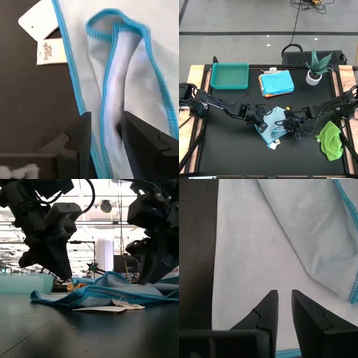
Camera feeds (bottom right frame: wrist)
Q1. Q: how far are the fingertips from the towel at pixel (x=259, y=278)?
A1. I estimate 45 millimeters.

